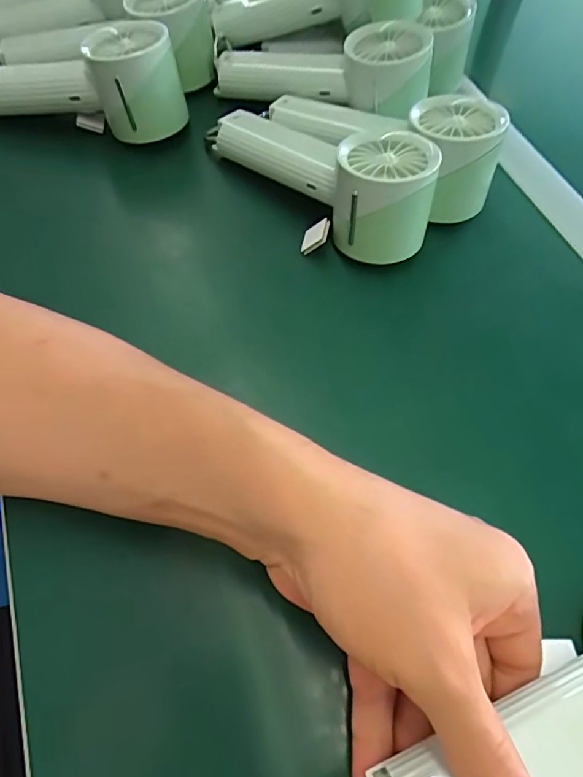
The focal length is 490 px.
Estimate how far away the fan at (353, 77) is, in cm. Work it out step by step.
Endpoints: (217, 59), (429, 82)
Physical size: about 16.6 cm
Size in the image = sqrt((429 - 217)^2 + (82 - 59)^2) = 213 px
Distance = focal length * physical size / size in the image = 490 * 16.6 / 213 = 38.2 cm
